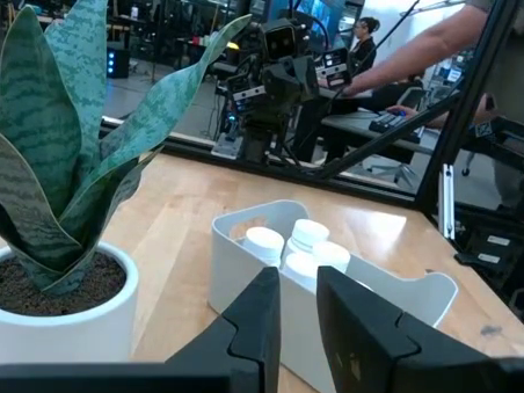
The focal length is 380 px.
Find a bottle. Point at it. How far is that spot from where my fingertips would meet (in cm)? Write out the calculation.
Where the fingertips would meet: at (295, 278), depth ≈ 11.0 cm
Bottle: at (263, 241), depth ≈ 34.5 cm
Ahead = object depth − fingertip depth = 34.5 − 11.0 = 23.5 cm
Right of the fingertips ≈ -0.7 cm
Down from the fingertips ≈ 0.8 cm
Total distance = √(ahead² + right² + down²) = √(23.5² + (-0.7)² + 0.8²) = 23.5 cm
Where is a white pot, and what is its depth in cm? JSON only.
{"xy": [86, 336], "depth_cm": 21.4}
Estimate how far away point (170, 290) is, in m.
0.37
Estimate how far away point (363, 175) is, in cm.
85.8
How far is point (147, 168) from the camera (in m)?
0.65
